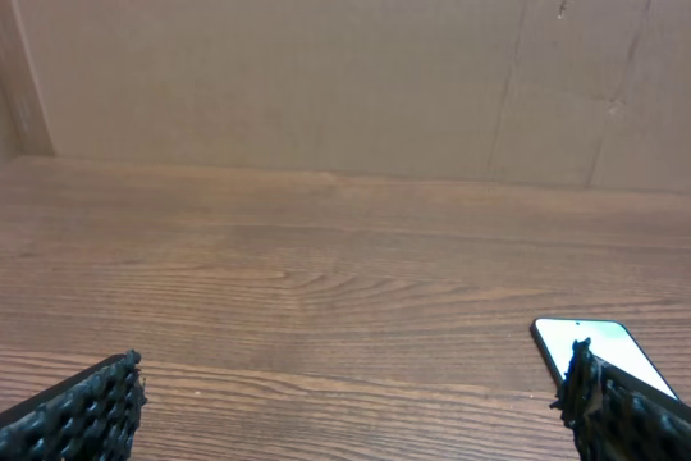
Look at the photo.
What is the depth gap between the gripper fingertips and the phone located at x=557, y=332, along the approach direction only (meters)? 0.19
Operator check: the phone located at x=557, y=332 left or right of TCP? right
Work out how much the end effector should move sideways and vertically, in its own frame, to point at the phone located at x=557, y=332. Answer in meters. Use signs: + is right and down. [0.18, 0.15]
